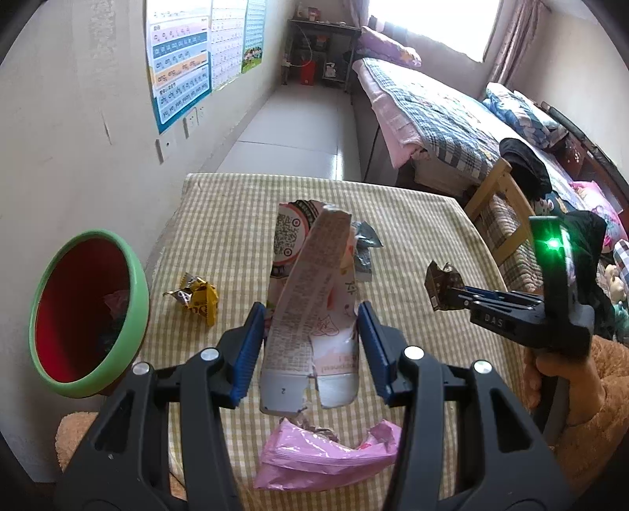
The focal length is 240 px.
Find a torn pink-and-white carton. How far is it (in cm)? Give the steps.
Location: (311, 300)
Opposite edges: (267, 308), (354, 308)
Span in pixels = 354 - 267 = 87 px
Real span ≈ 4.2 cm
Distance from the camera = focal length * real span / span in pixels = 240 * 4.2 / 87 = 11.6 cm
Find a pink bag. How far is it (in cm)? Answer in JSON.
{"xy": [304, 453], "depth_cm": 14.4}
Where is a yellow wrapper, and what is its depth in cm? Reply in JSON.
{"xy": [197, 295], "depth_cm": 23.5}
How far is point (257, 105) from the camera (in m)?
1.49
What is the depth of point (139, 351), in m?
0.21
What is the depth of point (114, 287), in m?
0.34
